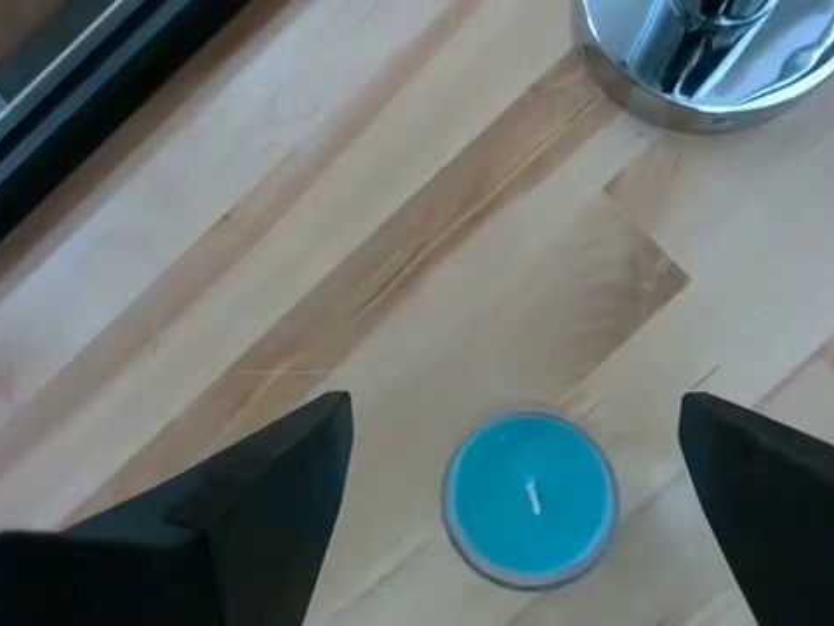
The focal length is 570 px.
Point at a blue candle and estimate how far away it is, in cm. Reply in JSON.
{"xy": [529, 486], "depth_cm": 16.6}
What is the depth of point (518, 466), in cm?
16.6
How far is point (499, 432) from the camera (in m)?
0.168
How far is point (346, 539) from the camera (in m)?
0.206
